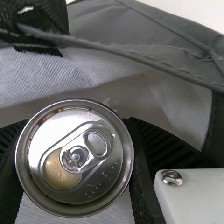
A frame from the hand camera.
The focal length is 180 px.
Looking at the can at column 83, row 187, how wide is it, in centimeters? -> Somewhere near 5.3 cm.
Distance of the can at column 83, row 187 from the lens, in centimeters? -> About 8.3 cm.
